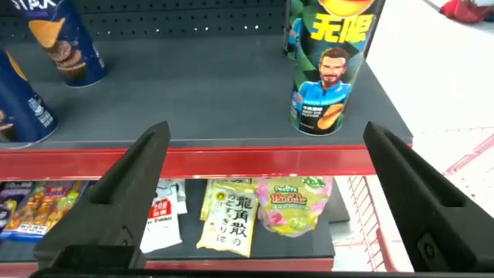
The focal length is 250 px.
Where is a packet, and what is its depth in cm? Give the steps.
Location: (292, 197)
Opposite edges: (260, 206), (324, 206)
Size in pixels = 324 - 260 = 64 px
True size ~ 14.9 cm
Distance = focal length * true size / size in pixels = 250 * 14.9 / 64 = 58.2 cm
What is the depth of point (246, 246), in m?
0.634
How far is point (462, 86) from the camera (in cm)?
191.0
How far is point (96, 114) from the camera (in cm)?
33.9
